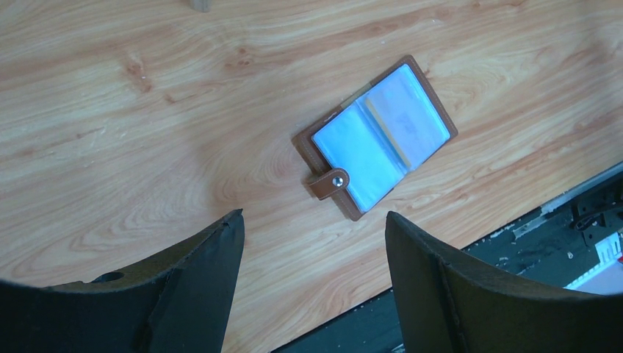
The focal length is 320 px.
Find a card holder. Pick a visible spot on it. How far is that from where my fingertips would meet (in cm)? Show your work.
Where the fingertips would meet: at (314, 217), depth: about 14.9 cm
Card holder: at (379, 134), depth: about 32.0 cm
Forward = object depth - fingertip depth = 32.0 - 14.9 = 17.1 cm
Right of the fingertips: about 6.4 cm
Down from the fingertips: about -6.3 cm
Distance = sqrt(forward^2 + right^2 + down^2) = sqrt(17.1^2 + 6.4^2 + (-6.3)^2) = 19.3 cm
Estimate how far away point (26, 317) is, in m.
0.041
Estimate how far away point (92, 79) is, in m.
0.256
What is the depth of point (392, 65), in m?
0.334
